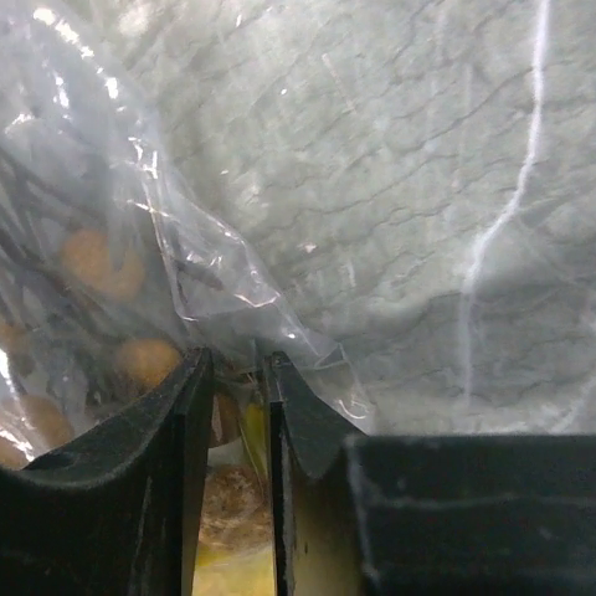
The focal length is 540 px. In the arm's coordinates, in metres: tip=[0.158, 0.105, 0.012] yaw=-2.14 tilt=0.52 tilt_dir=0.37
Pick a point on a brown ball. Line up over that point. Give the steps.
Brown ball: at (85, 248)
Where the gripper would land: (237, 363)
Error right in the image ~ -0.041 m
Error up in the image ~ 0.029 m
Image right, in the arm's axes = (cos(yaw), sin(yaw)) = (cos(-2.14), sin(-2.14)) = (-0.539, -0.842)
Image up, in the arm's axes = (-sin(yaw), cos(yaw)) = (0.842, -0.539)
Move = error right * image right + error up * image up = -0.041 * (-0.539, -0.842) + 0.029 * (0.842, -0.539) = (0.047, 0.019) m
Goal = tip + move = (0.158, 0.105) + (0.047, 0.019) = (0.205, 0.124) m
Length of the move = sqrt(0.047**2 + 0.019**2) = 0.051 m
Lined up before the move (within 0.02 m)? 0.051 >= 0.02, so no
